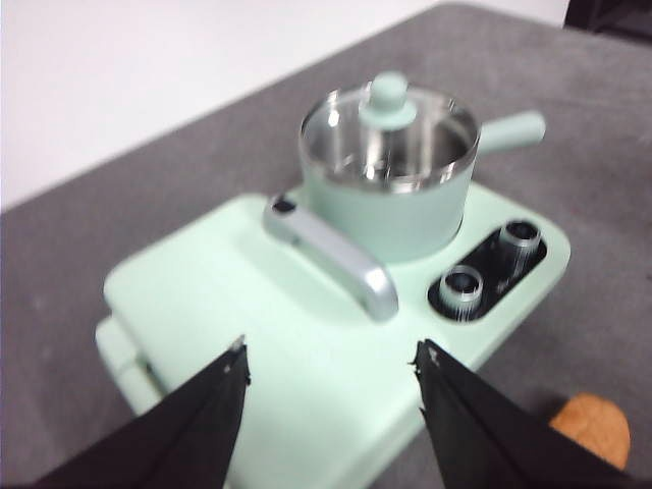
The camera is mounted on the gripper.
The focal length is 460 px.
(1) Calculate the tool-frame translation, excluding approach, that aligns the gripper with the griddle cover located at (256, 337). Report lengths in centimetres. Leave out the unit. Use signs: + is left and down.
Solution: [+6, +11]
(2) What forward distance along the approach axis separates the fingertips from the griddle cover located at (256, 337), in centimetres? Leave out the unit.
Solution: 18
